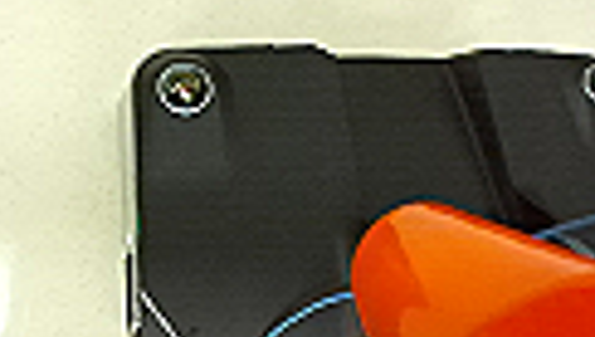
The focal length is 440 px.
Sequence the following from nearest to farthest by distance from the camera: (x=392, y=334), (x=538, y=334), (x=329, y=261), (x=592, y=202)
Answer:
1. (x=538, y=334)
2. (x=392, y=334)
3. (x=329, y=261)
4. (x=592, y=202)

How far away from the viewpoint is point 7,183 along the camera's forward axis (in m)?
0.671

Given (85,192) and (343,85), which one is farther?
(85,192)

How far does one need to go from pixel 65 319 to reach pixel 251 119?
439 millimetres

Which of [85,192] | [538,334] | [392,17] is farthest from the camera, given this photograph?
[392,17]

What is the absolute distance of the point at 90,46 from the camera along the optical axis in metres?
0.730

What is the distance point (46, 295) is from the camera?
2.145ft

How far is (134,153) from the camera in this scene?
1.425 feet

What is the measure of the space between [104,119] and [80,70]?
0.091m

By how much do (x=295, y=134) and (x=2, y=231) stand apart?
1.607ft

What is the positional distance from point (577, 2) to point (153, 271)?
42.93 inches

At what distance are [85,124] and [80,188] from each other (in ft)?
0.336

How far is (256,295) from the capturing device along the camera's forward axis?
0.413 m

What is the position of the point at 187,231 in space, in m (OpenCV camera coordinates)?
(-0.104, 0.060, 0.421)

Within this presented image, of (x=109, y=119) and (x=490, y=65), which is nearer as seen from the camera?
(x=490, y=65)

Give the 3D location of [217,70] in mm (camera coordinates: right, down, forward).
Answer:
(-85, -104, 471)

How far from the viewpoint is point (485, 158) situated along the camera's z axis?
1.798 ft

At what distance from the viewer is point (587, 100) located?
58.6 centimetres

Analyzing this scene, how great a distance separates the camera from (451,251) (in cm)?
18.9

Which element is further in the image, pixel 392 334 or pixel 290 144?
pixel 290 144

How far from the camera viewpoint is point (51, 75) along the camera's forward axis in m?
0.711

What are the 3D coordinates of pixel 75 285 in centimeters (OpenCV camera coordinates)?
(-33.0, 17.4, 66.2)

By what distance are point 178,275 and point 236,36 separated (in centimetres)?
51.6
